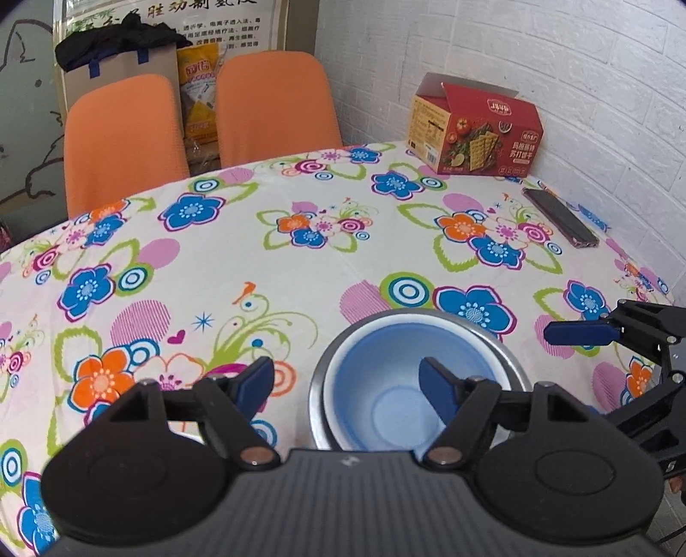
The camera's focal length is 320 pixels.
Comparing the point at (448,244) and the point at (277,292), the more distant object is the point at (448,244).
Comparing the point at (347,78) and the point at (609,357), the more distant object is the point at (347,78).
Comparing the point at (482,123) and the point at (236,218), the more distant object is the point at (482,123).
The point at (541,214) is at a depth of 0.457 m.
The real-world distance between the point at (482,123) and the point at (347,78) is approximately 0.784 m.
